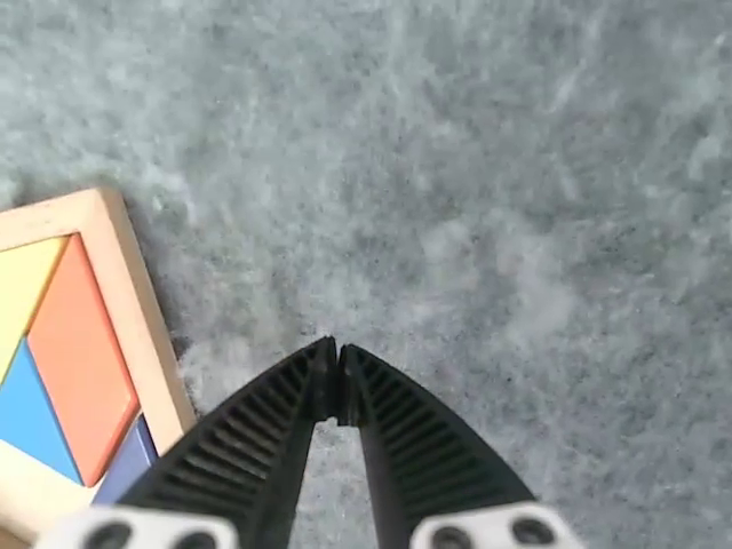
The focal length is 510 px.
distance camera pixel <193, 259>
Approximately 144 mm
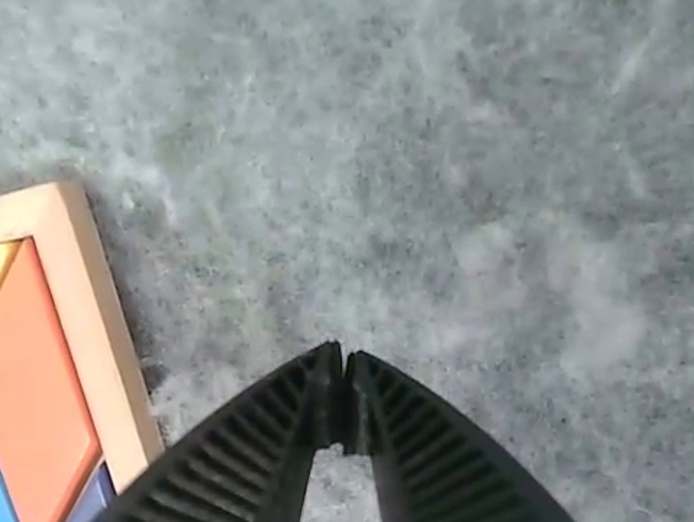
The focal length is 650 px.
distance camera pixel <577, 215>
Approximately 134 mm
